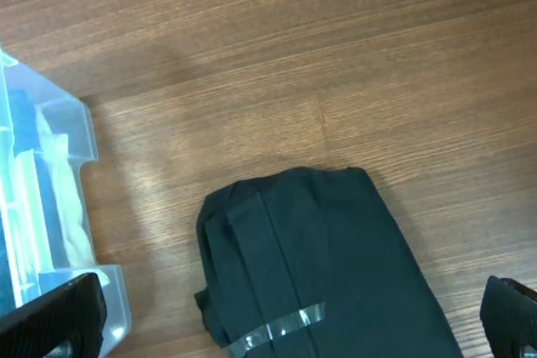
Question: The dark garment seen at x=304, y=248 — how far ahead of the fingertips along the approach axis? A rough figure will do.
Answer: 18 cm.

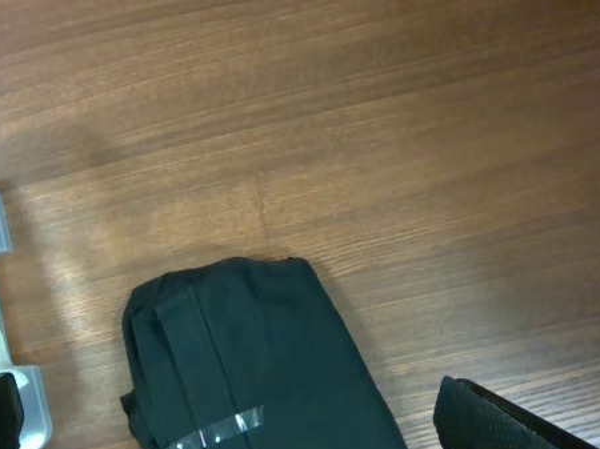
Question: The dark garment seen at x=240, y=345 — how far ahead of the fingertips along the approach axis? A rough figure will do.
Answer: 18 cm.

